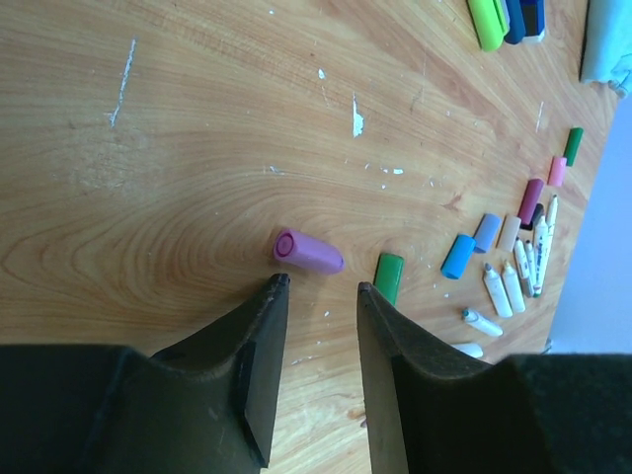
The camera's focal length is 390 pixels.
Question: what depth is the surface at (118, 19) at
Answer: Roughly 9.1 centimetres.

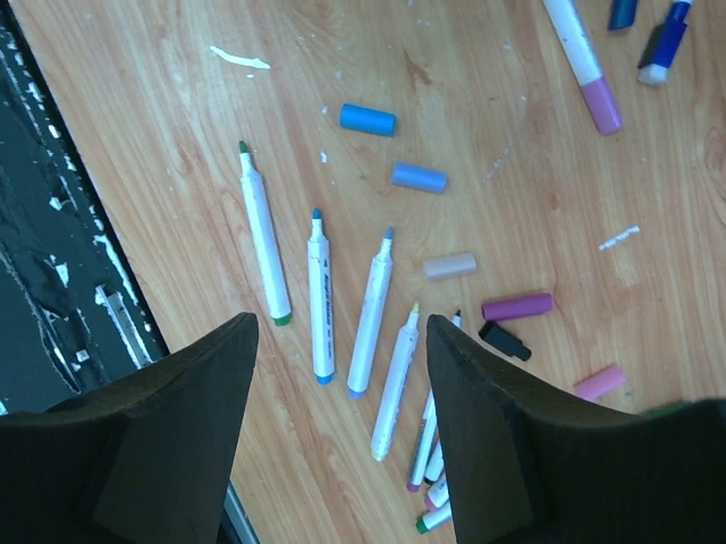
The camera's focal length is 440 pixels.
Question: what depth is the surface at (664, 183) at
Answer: Roughly 26.3 centimetres.

